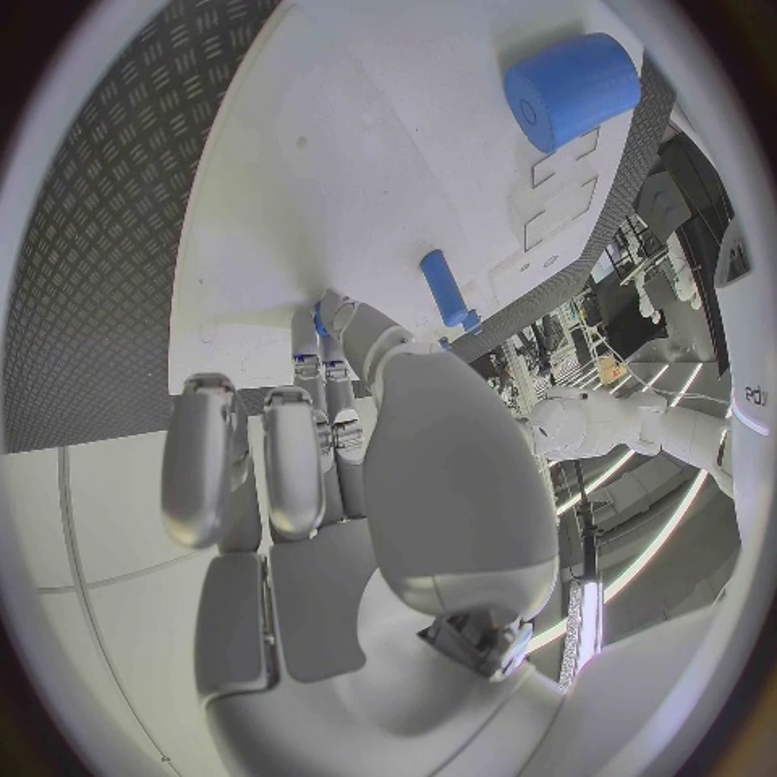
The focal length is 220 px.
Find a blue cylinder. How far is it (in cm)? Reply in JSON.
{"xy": [445, 292], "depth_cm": 12.0}
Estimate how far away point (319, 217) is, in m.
0.081
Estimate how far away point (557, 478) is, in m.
2.606
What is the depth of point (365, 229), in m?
0.097
